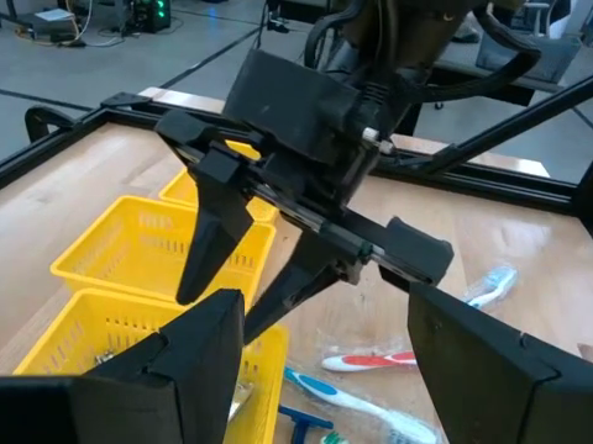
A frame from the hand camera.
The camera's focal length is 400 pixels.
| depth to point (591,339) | 38 centimetres |
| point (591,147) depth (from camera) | 326 centimetres |
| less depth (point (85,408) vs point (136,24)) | Point (85,408) |
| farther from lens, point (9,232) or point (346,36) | Point (9,232) |
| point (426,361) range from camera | 9 centimetres |
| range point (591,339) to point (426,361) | 39 centimetres |
